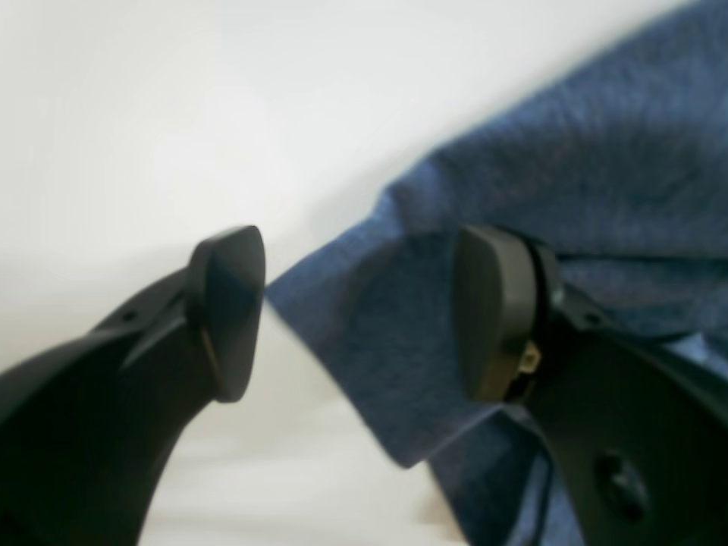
Comparing point (130,523) and point (210,469), the more distant object is point (210,469).
Relative to the camera, point (466,496) sits at a depth of 0.165 m.
Depth comparison of point (453,469) and point (374,152): the farther is point (453,469).
The Euclidean distance from point (453,469) to point (374,152) measures 0.127 m.
The estimated distance from point (466,496) to point (561,236) is 0.114 m.
Taking depth into account, point (210,469) and point (130,523) are 0.160 m apart.
By my estimate, point (561,236) is 0.115 m from the camera.
In camera coordinates, point (637,317) has a depth of 0.119 m.
